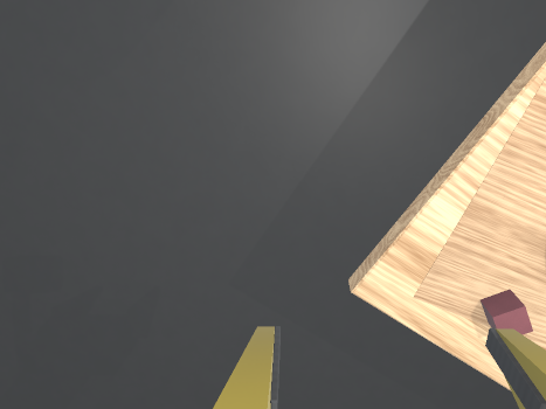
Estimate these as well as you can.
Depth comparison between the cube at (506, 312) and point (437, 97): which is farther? Point (437, 97).
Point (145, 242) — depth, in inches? 50.9 in.
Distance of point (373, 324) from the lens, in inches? 52.6 in.
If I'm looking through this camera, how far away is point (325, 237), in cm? 124.8 cm.
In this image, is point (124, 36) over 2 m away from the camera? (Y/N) N.
